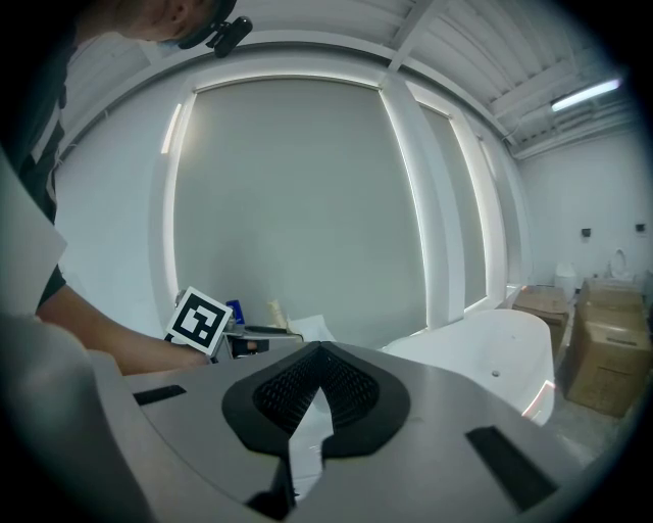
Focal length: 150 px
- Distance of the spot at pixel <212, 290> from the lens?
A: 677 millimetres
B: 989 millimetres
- A
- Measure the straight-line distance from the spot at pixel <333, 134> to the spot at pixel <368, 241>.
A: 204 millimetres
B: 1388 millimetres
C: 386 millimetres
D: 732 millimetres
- D
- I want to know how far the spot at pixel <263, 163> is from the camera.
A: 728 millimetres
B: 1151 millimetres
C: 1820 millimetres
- A
